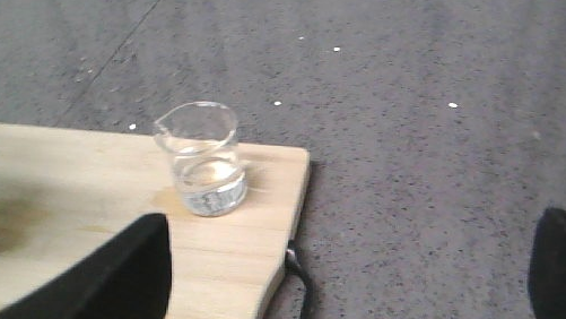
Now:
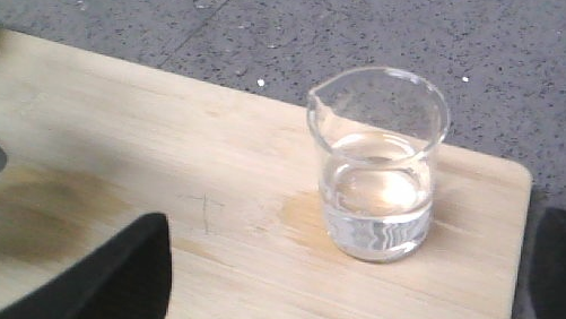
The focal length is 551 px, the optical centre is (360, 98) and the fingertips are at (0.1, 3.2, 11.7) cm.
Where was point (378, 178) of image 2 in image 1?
[209, 168]
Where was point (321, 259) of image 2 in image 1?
[181, 221]
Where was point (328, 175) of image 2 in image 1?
[177, 172]
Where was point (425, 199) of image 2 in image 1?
[237, 173]
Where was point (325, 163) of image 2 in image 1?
[175, 165]
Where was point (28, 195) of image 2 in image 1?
out of view
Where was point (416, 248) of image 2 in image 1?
[238, 204]
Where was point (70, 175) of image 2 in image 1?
[8, 203]
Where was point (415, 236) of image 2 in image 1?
[236, 198]
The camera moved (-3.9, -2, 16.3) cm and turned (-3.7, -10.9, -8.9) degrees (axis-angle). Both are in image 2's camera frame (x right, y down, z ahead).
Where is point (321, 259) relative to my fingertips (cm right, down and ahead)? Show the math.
Same point in image 1: (181, 221)
Lens distortion: small
Corrected for the turn = (181, 221) rotated by (3.7, 10.9, 8.9) degrees = (279, 160)
Parallax in y = 160 - 259 = -99 px
Pixels from centre = 160 - 98 = 62 px
Depth = (focal length * move down - pixels from centre * move ahead) / parallax = (551 * (-2) - 62 * 16.3) / (-99) = (-1102 - 1010.6) / (-99) = -2112.6 / (-99) = 21.3 cm
Right of the camera = (x - centre x) * depth / focal length = (321 - 360) * 21.3 / 551 = -1.5 cm
Down from the camera = (y - centre y) * depth / focal length = (259 - 98) * 21.3 / 551 = 6.2 cm
Offset = (right, down, depth) - fingertips = (-1.5, 6.2, 21.3) - (0.1, 3.2, 11.7) = (-1.6, 3.0, 9.6) cm
Would closing now pinch that exact spot? no
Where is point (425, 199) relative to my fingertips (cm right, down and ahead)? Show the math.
Same point in image 1: (237, 173)
Lens distortion: small
Corrected for the turn = (237, 173) rotated by (3.7, 10.9, 8.9) degrees = (337, 124)
Parallax in x = 337 - 425 = -88 px
Pixels from centre = 337 - 360 = -23 px
Depth = (focal length * move right - pixels from centre * move ahead) / parallax = (551 * (-3.9) - (-23) * 16.3) / (-88) = (-2148.9 - (-374.9)) / (-88) = -1774 / (-88) = 20.2 cm
Right of the camera = (x - centre x) * depth / focal length = (425 - 360) * 20.2 / 551 = 2.4 cm
Down from the camera = (y - centre y) * depth / focal length = (199 - 98) * 20.2 / 551 = 3.7 cm
Offset = (right, down, depth) - fingertips = (2.4, 3.7, 20.2) - (0.1, 3.2, 11.7) = (2.3, 0.5, 8.5) cm
Would closing now pinch that exact spot? no
